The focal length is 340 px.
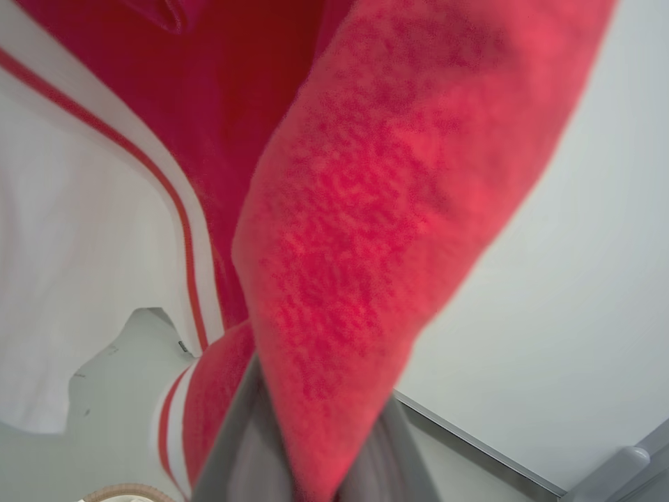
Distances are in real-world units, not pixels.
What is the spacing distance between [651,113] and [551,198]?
5.47 inches

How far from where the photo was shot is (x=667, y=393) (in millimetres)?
508

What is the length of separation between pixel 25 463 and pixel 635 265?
0.913 meters

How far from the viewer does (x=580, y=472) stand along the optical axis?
597mm

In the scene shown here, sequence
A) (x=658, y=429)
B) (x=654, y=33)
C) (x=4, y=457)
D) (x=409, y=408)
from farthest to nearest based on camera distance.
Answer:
(x=409, y=408) → (x=658, y=429) → (x=4, y=457) → (x=654, y=33)

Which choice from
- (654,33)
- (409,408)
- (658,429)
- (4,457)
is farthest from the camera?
(409,408)

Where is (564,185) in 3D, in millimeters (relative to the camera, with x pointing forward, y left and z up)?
(479, -307, 87)

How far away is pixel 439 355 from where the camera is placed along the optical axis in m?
0.637

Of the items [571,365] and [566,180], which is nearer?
[566,180]

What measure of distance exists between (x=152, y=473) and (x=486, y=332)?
583 mm

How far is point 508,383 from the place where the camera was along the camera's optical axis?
23.66 inches

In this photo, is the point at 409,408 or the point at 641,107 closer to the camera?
the point at 641,107

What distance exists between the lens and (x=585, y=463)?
0.589m

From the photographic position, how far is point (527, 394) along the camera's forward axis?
1.947 feet

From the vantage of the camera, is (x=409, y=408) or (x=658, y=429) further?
(x=409, y=408)

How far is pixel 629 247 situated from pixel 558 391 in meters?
0.252

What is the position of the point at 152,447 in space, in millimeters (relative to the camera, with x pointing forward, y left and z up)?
(529, 299, -326)

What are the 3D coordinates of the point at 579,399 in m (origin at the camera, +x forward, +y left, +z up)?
(0.561, -0.385, -0.235)

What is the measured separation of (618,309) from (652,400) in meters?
0.155

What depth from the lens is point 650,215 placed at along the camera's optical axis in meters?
0.452

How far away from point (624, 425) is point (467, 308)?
28.8 centimetres

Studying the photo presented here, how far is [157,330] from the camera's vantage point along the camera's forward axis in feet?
2.430

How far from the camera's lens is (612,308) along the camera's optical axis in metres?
0.504
